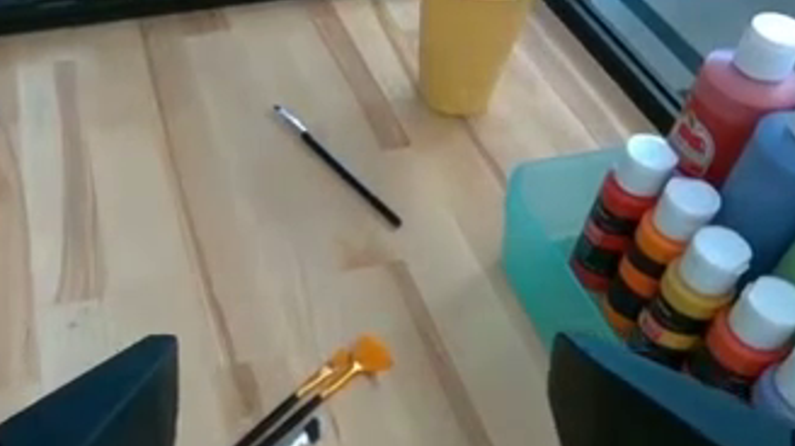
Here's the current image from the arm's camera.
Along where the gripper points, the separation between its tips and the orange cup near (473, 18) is 436 millimetres.
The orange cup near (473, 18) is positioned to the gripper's right.
